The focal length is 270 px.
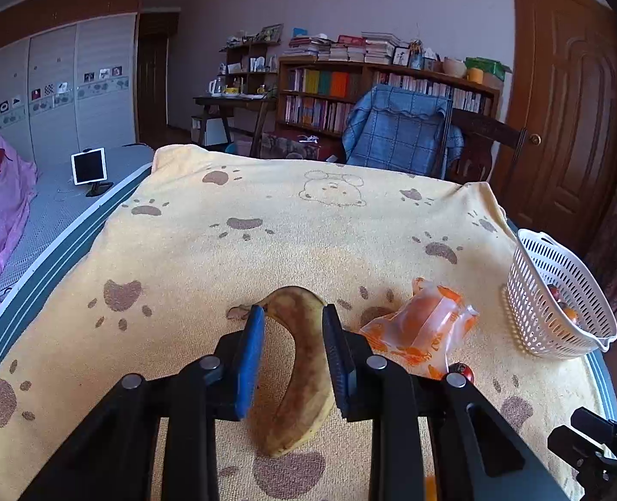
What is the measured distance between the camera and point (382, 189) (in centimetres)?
42.2

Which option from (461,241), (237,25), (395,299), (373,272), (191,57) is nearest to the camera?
(395,299)

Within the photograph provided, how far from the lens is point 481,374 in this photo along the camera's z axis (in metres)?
0.175

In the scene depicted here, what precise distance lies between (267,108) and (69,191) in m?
1.621

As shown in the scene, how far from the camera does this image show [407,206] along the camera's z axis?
1.287 ft

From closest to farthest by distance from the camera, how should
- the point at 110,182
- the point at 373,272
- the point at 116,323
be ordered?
the point at 116,323 < the point at 373,272 < the point at 110,182

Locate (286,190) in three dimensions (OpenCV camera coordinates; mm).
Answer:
(-31, -87, 377)

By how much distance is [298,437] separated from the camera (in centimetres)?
11.2

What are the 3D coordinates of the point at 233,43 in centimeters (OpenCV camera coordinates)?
(-76.0, -218.6, 208.2)

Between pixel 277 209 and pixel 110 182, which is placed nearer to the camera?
pixel 277 209

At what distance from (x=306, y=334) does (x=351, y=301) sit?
10.0cm

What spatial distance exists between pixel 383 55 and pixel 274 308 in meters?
1.610

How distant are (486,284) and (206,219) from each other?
0.348 m

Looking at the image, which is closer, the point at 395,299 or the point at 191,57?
the point at 395,299

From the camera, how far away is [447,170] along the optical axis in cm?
113.4

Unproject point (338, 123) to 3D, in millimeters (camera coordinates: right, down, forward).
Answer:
(216, -882, 1687)

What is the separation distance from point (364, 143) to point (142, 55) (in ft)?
15.665

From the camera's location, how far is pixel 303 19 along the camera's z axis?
5.287 ft

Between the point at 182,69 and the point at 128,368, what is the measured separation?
16.165 feet

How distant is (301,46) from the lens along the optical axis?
151.3 centimetres

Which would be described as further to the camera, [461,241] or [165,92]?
[165,92]

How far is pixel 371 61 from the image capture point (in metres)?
1.248

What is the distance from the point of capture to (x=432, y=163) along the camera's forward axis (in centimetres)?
114.1
